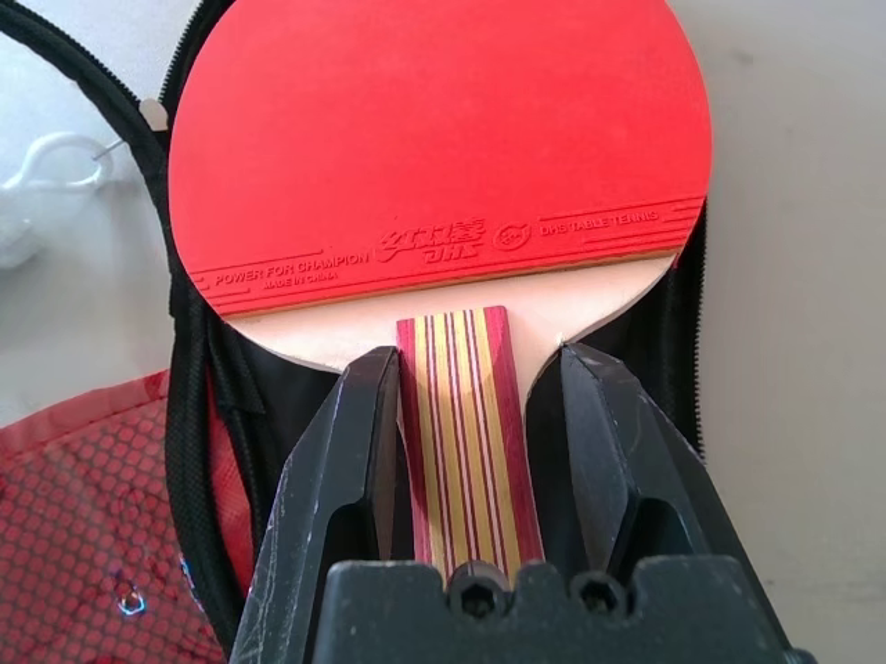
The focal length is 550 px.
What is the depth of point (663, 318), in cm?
16.6
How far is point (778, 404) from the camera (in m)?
0.16
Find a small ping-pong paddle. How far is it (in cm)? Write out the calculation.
Position in the image: (443, 181)
Opposite edges: (198, 289), (648, 289)
Span in pixels = 648 - 198 = 450 px
Physical span ≈ 11.8 cm
Depth = focal length * physical span / span in pixels = 550 * 11.8 / 450 = 14.4 cm
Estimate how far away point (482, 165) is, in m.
0.15
